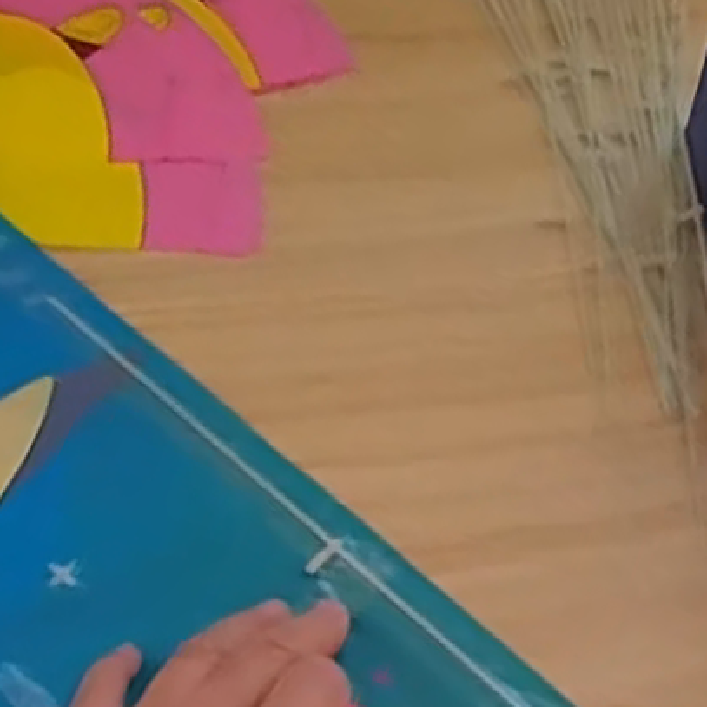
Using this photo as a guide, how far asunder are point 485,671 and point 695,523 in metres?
0.101

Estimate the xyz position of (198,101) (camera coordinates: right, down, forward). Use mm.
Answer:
(-73, -120, 597)

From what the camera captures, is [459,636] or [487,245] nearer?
[459,636]

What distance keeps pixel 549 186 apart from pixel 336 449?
0.158 metres

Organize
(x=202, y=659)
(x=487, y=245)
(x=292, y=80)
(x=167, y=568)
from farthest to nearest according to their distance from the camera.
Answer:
(x=292, y=80), (x=487, y=245), (x=167, y=568), (x=202, y=659)

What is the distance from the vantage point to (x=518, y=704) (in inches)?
17.15

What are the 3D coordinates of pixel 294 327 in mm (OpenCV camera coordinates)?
(-25, -11, 534)

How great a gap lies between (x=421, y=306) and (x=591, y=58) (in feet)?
0.530

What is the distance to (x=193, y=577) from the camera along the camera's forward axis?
472 millimetres

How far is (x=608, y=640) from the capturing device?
450mm

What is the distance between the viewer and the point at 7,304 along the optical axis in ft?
1.789

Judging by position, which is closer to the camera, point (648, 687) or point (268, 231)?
point (648, 687)

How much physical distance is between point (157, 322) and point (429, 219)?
0.128m

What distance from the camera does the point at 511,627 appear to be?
1.495ft

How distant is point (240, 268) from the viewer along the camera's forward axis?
555 millimetres

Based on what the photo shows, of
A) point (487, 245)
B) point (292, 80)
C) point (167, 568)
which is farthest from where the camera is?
point (292, 80)

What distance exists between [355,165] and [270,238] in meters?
0.054

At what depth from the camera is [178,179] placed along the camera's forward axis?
1.900 feet

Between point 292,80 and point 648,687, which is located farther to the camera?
point 292,80

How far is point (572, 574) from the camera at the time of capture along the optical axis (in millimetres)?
467

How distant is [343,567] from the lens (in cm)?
46.9

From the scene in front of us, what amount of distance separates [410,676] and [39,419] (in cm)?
18.8

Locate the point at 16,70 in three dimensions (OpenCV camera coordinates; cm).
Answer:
(-16.2, -13.7, 61.5)
